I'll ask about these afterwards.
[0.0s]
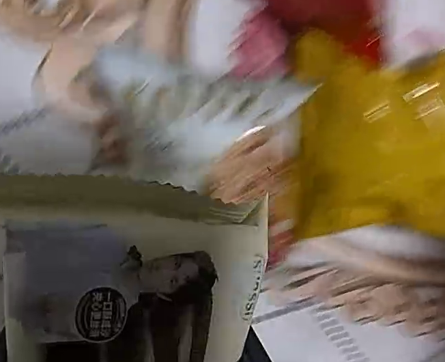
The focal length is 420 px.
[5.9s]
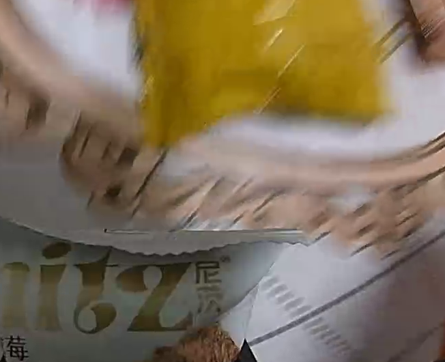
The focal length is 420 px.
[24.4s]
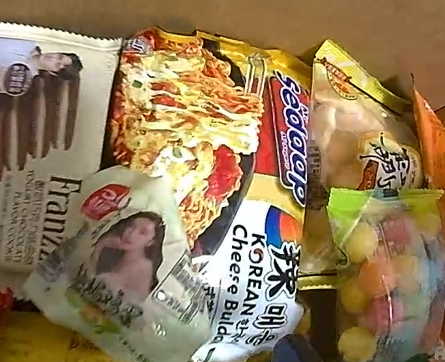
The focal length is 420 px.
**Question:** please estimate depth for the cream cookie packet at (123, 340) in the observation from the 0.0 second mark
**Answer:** About 83 millimeters.

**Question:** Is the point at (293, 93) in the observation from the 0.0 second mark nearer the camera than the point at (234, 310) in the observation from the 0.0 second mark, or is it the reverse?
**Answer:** The point at (234, 310) in the observation from the 0.0 second mark.

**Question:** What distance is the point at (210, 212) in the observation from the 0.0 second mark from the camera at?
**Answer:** About 89 millimeters.

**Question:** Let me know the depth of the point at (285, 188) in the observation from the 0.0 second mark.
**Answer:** About 161 millimeters.

